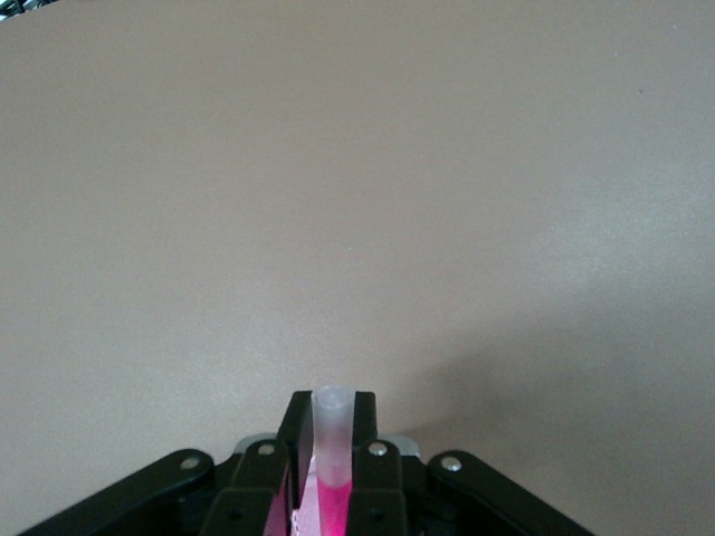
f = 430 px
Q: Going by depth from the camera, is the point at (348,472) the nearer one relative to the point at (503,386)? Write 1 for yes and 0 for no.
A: 1
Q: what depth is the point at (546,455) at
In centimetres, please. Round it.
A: 27
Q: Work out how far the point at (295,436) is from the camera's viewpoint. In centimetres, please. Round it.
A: 13
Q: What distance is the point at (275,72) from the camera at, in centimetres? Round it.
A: 34
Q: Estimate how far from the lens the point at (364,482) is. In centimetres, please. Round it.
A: 10
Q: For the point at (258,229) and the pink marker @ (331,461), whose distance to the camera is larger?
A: point at (258,229)
